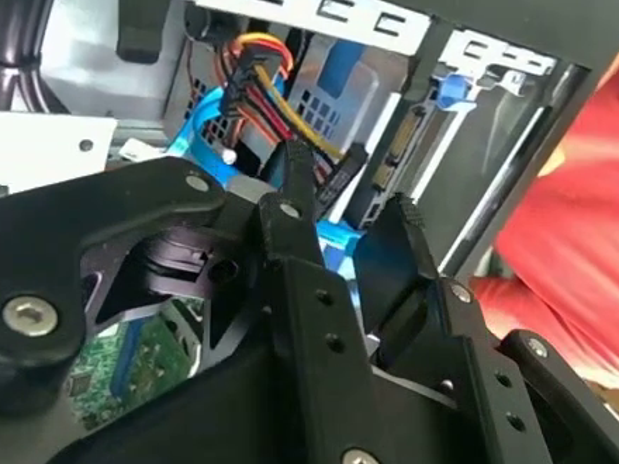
Camera-to-pixel 54,370 range?
(A) 6 cm (B) 3 cm (C) 2 cm (D) 4 cm
Answer: (A) 6 cm
how much farther is pixel 505,262 compared to pixel 125,137
(A) 5 cm (B) 11 cm (C) 25 cm (D) 55 cm
Answer: (D) 55 cm
Measure pixel 189,183 to pixel 300,54, straight line.
(A) 15 cm (B) 6 cm (C) 4 cm (D) 10 cm
Answer: (A) 15 cm
Could you figure out which of pixel 127,94 and pixel 189,183 is farther away?
(A) pixel 127,94 (B) pixel 189,183
Answer: (A) pixel 127,94
Work out how far pixel 300,54 is from the camera's viewpoint.
(A) 24 cm (B) 7 cm (C) 13 cm
Answer: (A) 24 cm
What's the depth of pixel 310,421 in this frame?
(A) 7 cm (B) 4 cm
Answer: (A) 7 cm
